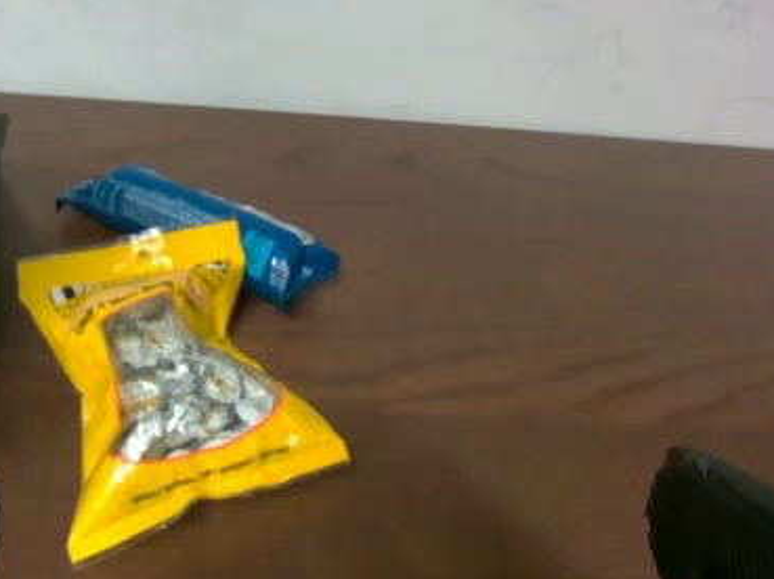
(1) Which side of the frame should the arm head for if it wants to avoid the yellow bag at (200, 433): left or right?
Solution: Right
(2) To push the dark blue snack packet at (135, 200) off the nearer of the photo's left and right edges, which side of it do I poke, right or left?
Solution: Right
